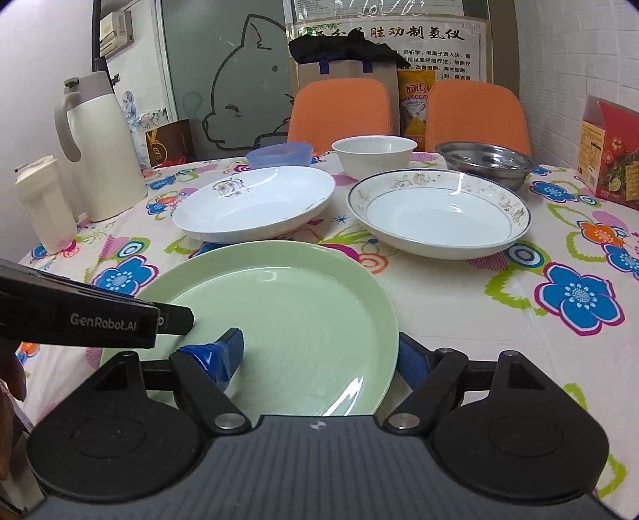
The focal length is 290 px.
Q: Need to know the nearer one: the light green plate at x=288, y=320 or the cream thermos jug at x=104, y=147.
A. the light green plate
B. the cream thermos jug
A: A
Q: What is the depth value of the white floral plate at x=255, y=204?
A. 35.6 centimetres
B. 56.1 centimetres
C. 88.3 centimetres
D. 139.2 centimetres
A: A
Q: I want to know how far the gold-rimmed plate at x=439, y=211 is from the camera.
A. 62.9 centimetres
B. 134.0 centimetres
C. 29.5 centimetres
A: C
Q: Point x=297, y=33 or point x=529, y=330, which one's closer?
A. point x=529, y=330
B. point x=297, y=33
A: A
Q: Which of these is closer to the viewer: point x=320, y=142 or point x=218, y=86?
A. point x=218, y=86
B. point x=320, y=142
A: B
